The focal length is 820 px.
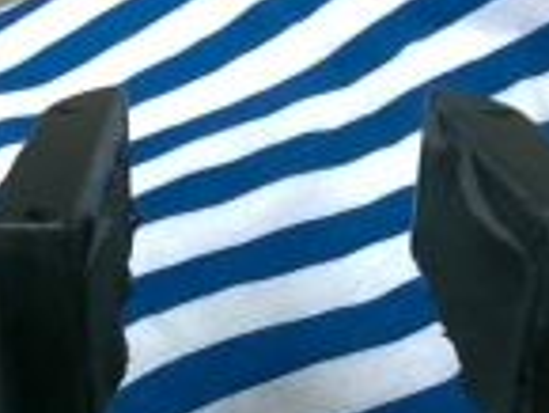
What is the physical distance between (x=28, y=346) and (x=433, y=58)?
122mm

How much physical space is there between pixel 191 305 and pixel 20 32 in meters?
0.090

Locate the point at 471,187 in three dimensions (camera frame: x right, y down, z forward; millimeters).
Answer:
(21, -2, 88)

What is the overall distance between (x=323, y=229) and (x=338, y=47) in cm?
4.6

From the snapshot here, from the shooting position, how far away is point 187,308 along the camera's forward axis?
140 mm

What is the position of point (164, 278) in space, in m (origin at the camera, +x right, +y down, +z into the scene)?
(-0.019, 0.013, 0.144)

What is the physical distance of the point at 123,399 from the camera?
0.129m

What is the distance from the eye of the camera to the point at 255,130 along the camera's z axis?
6.76 inches

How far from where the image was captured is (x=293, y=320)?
14.3cm

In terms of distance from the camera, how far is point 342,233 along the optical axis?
0.157 metres

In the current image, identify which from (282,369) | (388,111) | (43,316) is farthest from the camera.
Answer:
(388,111)

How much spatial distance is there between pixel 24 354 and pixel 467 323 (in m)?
0.047

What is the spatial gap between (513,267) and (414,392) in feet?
0.212

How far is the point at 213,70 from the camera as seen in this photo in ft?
0.600

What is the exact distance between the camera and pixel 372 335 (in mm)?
145

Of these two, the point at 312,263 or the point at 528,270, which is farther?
the point at 312,263

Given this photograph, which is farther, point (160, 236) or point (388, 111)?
point (388, 111)

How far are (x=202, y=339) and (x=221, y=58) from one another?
73 millimetres

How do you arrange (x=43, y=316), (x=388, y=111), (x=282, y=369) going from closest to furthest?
(x=43, y=316) → (x=282, y=369) → (x=388, y=111)

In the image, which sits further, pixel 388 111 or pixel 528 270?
pixel 388 111

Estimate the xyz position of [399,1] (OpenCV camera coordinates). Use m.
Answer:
(0.026, -0.044, 0.177)

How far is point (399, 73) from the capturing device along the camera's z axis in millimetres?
175

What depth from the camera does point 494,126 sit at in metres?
0.094
